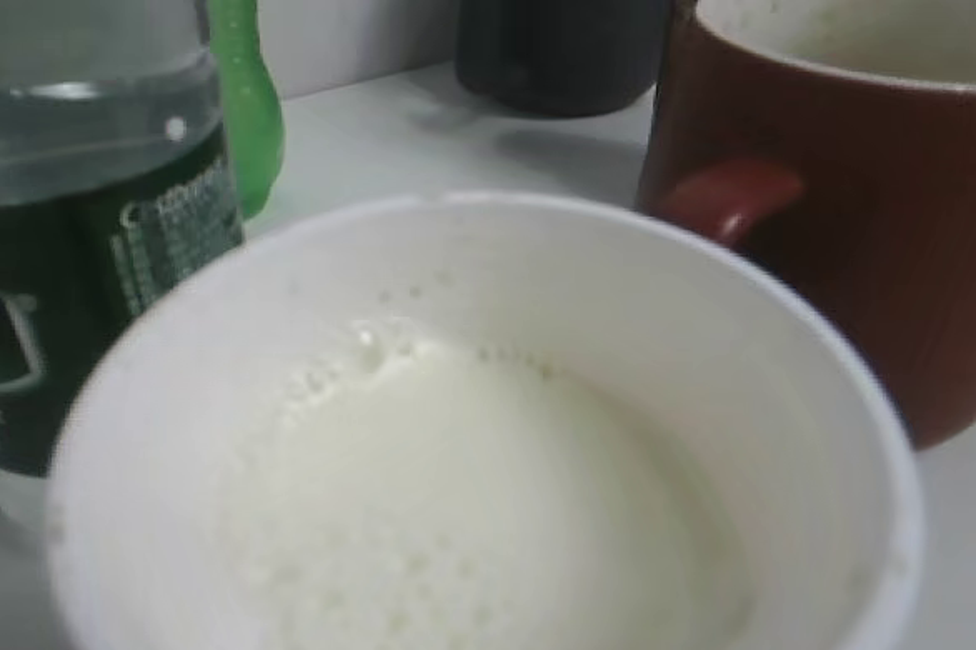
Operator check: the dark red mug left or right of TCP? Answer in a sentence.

Measured against the claw, the dark red mug lies right.

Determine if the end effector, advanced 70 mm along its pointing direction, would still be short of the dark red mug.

No.

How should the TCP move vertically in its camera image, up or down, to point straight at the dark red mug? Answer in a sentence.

For pointing at the dark red mug, the required shift in the wrist image is up.

